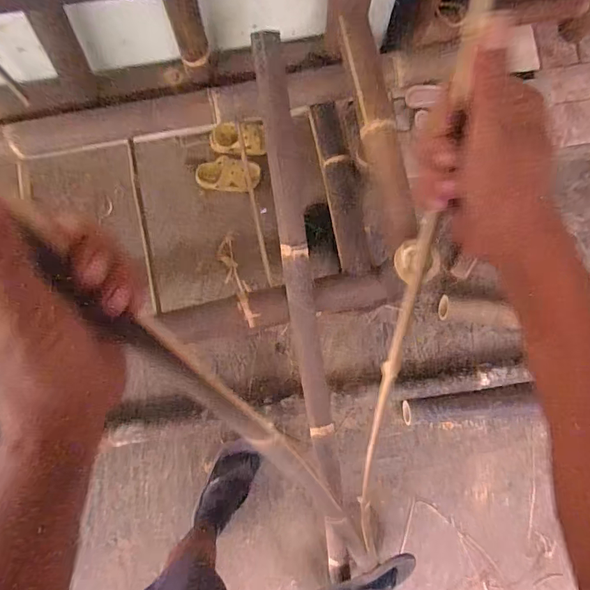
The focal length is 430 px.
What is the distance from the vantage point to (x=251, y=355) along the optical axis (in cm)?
118.8

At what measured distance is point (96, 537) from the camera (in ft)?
3.39

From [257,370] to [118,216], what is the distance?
0.53 metres

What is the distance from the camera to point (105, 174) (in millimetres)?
985

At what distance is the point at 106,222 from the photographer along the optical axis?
104.2 centimetres

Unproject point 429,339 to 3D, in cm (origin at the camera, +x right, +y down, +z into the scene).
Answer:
(38.5, 13.1, 120.3)

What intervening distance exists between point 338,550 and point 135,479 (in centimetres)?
54.5

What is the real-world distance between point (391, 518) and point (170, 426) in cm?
65.1

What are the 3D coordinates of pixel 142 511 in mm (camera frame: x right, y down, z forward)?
(-393, 559, 1067)

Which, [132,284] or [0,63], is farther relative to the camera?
[132,284]

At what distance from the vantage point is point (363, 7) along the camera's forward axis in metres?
0.77

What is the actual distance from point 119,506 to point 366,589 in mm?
642

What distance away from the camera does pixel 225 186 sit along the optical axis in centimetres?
122.2

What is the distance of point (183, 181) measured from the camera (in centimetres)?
128.9

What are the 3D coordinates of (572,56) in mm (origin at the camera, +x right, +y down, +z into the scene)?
(817, -695, 1288)

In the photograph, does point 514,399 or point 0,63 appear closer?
point 0,63

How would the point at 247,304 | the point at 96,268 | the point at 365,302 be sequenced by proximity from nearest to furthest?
the point at 247,304
the point at 96,268
the point at 365,302

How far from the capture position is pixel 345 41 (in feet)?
2.72

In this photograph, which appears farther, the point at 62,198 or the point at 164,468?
the point at 164,468

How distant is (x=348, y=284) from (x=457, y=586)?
2.893ft

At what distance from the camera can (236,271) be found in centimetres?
121.7

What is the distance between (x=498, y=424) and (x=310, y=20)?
3.625 ft

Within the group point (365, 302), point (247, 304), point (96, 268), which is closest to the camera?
point (247, 304)
